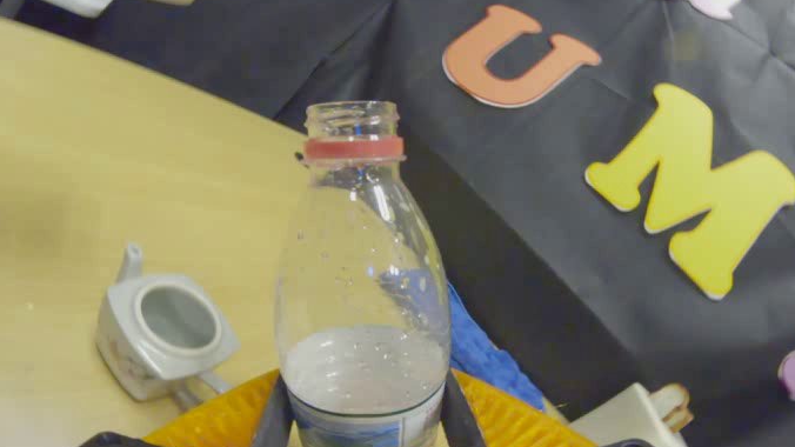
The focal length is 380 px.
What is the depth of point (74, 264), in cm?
22.8
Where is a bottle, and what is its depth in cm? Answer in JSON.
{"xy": [359, 293], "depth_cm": 10.4}
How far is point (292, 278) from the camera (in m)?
0.11
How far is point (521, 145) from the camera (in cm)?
71.5
